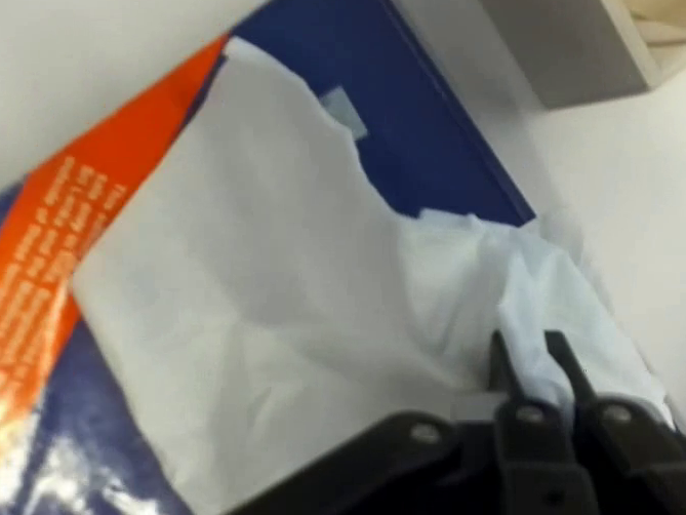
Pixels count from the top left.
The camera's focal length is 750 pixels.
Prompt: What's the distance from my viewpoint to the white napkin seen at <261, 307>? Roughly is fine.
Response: 177mm.

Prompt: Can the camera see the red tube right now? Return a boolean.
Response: False

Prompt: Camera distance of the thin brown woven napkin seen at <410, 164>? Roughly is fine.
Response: Not visible.

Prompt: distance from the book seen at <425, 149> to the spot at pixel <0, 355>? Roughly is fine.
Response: 113mm.

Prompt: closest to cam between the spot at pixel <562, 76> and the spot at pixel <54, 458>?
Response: The spot at pixel <54, 458>.

